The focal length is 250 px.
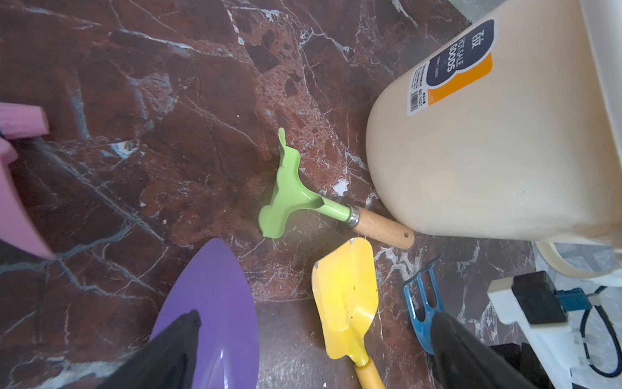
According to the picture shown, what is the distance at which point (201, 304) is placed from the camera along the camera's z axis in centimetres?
14.6

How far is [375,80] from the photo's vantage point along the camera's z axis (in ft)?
0.979

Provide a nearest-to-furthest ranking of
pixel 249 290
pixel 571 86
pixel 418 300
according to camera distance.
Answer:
pixel 571 86 < pixel 249 290 < pixel 418 300

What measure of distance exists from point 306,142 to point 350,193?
0.067 metres

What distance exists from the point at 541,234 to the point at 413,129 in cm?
11.2

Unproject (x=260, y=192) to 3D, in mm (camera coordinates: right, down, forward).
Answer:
(-40, -2, 195)

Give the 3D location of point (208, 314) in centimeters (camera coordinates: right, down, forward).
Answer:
(-6.0, 6.5, 14.6)

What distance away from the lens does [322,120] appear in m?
0.241

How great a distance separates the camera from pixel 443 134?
0.180 meters

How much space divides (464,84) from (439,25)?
35.9 centimetres

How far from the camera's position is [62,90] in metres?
0.135

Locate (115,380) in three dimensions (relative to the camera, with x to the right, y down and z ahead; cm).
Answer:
(-5.1, 4.5, 6.6)

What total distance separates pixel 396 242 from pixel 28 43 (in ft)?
0.954

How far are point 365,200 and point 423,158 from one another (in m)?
0.078

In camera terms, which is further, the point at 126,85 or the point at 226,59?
the point at 226,59

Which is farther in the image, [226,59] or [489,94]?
[226,59]

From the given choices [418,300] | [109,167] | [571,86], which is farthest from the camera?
[418,300]

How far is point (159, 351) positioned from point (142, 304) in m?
0.087

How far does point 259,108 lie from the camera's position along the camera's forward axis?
0.665ft

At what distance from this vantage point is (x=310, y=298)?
0.210m

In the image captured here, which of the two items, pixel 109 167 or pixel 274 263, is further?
pixel 274 263

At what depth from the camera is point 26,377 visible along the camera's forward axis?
4.62 inches

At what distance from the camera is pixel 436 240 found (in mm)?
330
